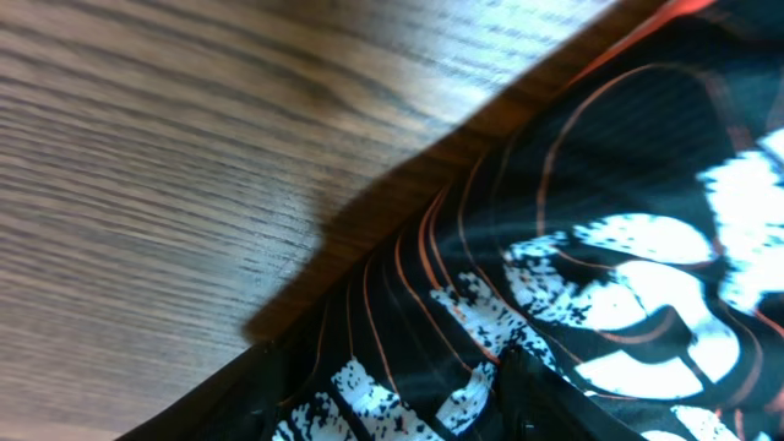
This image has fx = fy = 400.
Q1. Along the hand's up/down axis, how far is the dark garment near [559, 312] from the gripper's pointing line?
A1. 0.8 centimetres up

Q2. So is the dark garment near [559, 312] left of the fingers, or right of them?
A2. right

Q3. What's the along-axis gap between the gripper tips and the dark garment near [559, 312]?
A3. 0.9 centimetres

